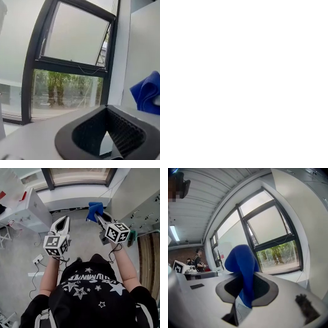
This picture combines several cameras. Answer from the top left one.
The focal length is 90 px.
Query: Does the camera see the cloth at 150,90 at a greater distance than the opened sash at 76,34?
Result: no
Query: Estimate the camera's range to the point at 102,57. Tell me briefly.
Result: I'd estimate 46.9 inches.
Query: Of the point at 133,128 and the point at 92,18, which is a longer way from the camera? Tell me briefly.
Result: The point at 92,18 sits farther back.
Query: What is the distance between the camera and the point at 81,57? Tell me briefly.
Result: Somewhere near 44.9 inches.
